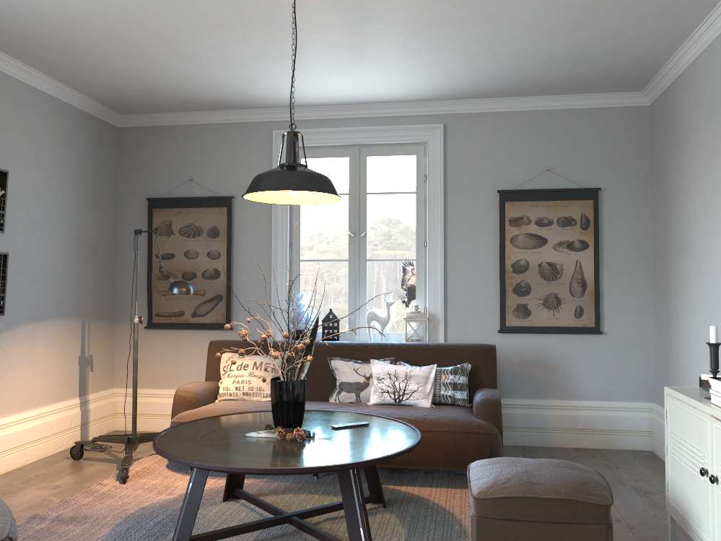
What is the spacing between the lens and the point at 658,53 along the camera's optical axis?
413 centimetres

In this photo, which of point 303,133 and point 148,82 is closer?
point 148,82

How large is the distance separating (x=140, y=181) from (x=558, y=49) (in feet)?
11.9

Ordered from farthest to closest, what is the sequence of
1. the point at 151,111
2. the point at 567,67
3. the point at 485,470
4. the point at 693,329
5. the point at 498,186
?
the point at 151,111
the point at 498,186
the point at 567,67
the point at 693,329
the point at 485,470

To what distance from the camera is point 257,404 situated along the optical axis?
429 centimetres

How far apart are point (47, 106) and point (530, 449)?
4427 mm

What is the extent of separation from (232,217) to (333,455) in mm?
3147

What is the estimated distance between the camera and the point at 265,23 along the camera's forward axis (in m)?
3.69

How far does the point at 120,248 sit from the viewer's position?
564 centimetres

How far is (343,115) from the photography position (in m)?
5.34

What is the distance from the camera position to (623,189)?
4.97 m

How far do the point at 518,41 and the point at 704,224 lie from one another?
1585 mm

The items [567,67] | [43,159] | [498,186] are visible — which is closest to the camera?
[567,67]

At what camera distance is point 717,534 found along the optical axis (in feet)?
7.71

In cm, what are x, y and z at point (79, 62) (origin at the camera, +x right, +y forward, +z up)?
(-190, 433, 141)

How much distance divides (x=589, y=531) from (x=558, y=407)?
2.61m

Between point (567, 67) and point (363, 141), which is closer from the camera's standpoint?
point (567, 67)

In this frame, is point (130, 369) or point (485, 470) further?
point (130, 369)

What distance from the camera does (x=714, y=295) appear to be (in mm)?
3716

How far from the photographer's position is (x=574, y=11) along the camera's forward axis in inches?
139

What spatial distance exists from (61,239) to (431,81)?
304 centimetres

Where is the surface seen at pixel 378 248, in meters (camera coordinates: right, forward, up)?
(0.15, 5.31, 0.18)

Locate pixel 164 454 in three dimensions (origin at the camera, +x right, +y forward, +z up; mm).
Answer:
(-844, 2770, -794)
